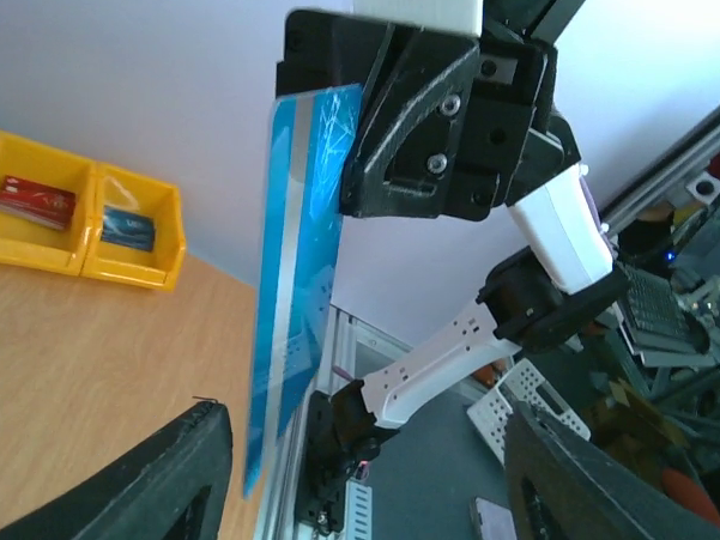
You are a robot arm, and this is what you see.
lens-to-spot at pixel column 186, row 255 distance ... 774 millimeters
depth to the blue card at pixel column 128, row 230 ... 724 millimeters
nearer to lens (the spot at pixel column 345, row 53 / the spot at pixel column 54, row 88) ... The spot at pixel column 345, row 53
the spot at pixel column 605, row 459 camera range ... 68 millimeters
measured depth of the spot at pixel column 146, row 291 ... 679 millimeters
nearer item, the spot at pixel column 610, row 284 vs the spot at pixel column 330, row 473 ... The spot at pixel column 610, row 284
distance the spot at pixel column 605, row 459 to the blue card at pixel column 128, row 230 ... 771 millimeters
